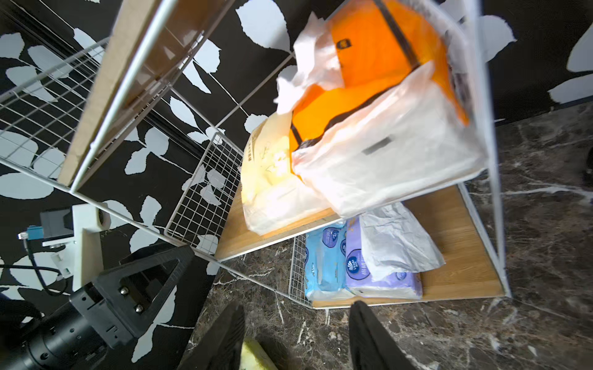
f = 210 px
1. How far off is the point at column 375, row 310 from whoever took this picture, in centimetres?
34.7 cm.
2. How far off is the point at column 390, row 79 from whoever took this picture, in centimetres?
9.7 cm.
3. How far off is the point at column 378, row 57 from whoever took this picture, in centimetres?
11.8 cm.
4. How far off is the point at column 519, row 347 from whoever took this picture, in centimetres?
23.5 cm.
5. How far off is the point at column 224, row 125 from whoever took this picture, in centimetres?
63.2 cm.
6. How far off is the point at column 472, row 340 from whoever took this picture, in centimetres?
26.0 cm.
